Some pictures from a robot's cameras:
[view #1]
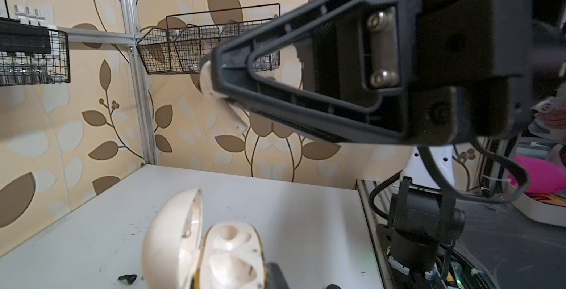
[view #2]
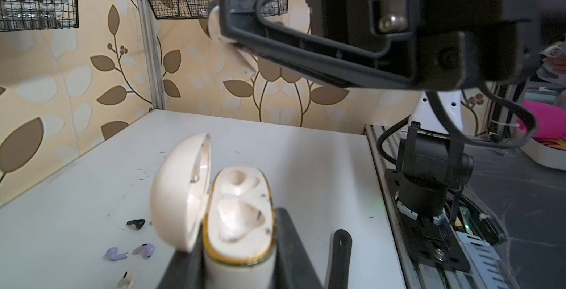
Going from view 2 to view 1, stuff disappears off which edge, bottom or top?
Bottom

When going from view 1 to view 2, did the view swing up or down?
Down

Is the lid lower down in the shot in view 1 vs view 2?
Yes

